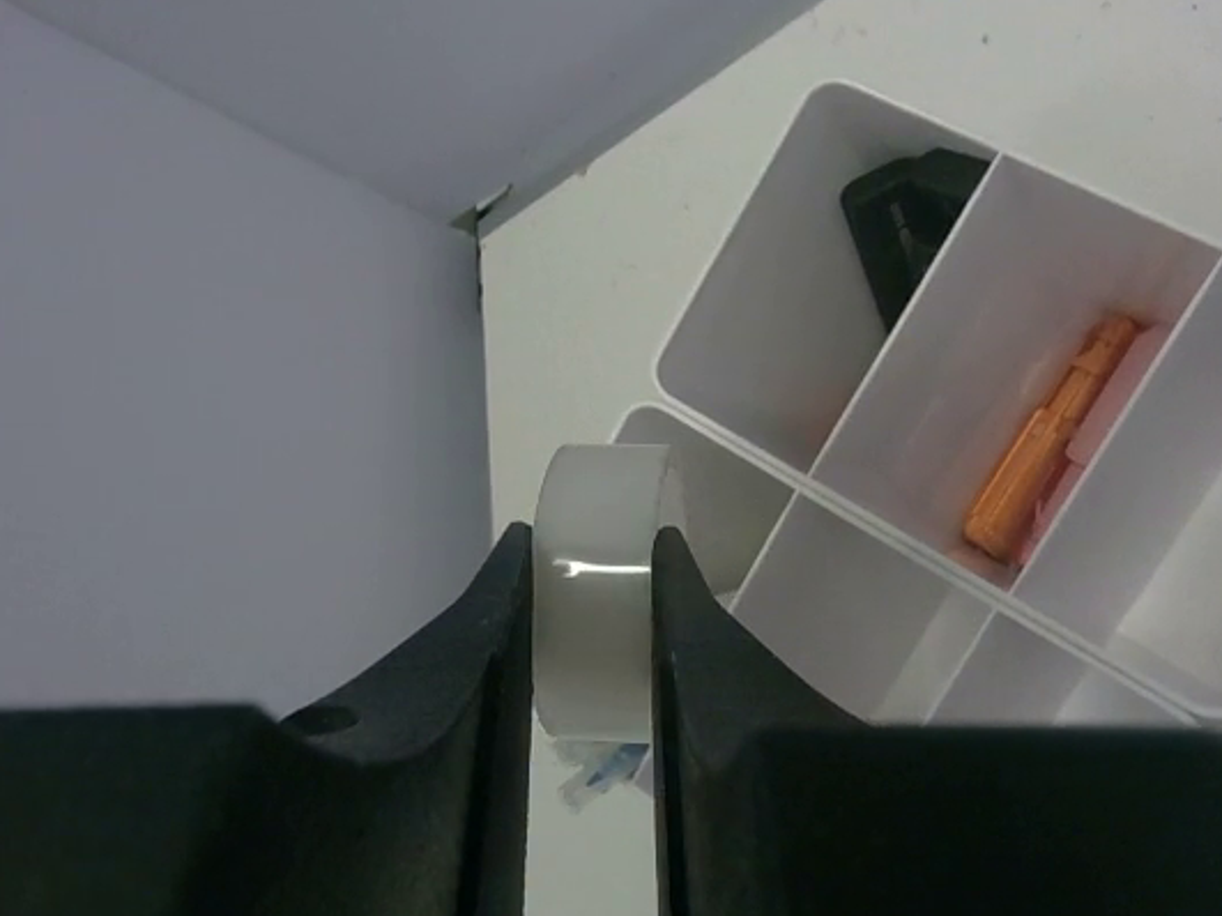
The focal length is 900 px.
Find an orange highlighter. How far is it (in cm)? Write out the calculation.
Location: (1002, 516)
Edges: (983, 551), (1109, 316)
Apparent size = √((1109 − 983)² + (551 − 316)²) = 267 px
Physical size ≈ 8.4 cm
Depth = focal length × physical size / apparent size = 900 × 8.4 / 267 = 28.3 cm
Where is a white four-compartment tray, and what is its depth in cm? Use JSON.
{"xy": [1195, 581], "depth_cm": 26.3}
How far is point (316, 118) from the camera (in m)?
0.517
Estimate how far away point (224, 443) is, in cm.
44.3
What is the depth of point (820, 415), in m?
0.295
